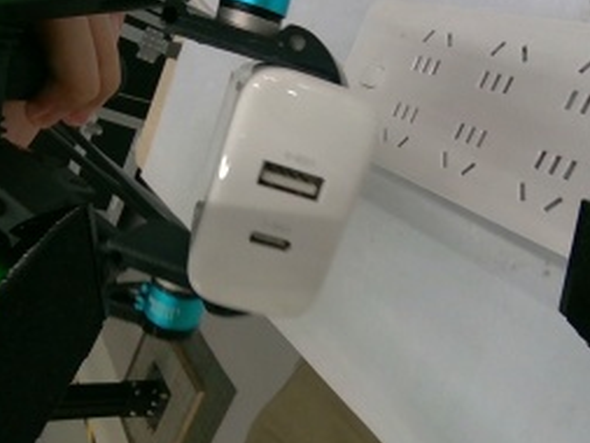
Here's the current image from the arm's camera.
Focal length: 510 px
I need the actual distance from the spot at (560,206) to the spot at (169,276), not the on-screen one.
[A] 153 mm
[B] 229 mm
A
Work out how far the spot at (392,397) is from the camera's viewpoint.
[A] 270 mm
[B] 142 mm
A
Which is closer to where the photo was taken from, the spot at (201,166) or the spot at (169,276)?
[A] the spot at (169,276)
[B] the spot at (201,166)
A
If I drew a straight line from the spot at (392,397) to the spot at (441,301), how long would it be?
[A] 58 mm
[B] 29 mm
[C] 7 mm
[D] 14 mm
A
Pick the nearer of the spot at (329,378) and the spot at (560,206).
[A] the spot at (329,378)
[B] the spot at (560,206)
B
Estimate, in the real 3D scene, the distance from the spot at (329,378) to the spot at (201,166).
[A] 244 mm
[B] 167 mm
A
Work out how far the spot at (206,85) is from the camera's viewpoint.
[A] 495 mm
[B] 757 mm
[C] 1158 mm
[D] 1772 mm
A
